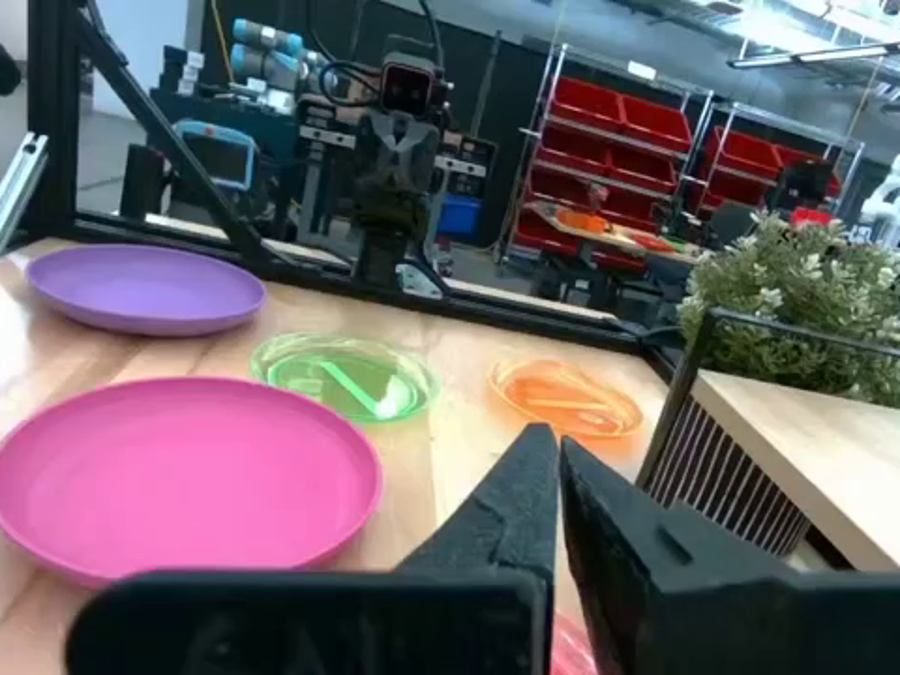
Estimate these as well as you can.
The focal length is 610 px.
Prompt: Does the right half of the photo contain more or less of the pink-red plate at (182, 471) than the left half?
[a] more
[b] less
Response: b

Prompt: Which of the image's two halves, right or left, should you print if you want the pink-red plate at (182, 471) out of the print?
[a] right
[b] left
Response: a

